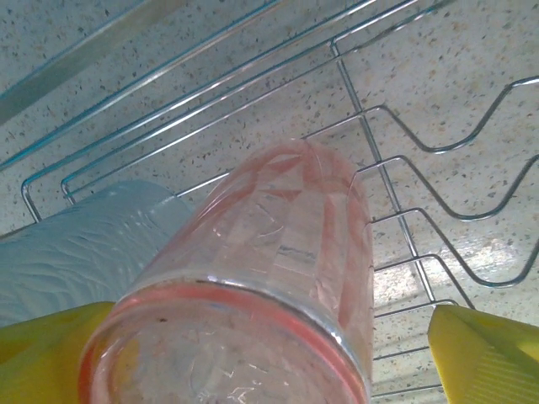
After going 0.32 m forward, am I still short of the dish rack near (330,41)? No.
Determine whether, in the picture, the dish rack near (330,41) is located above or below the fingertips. Above.
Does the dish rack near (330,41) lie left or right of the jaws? Right.
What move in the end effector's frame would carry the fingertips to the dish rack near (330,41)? Right by 0.032 m, then up by 0.070 m, then forward by 0.148 m.
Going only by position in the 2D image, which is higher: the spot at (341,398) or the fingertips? The fingertips.
